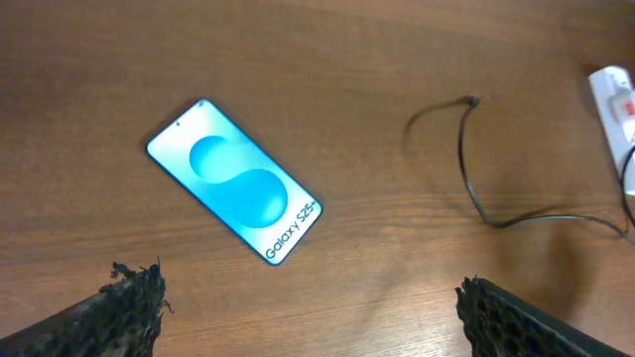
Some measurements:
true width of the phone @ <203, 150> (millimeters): 73
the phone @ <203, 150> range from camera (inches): 11.6
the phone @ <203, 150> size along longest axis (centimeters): 15.7
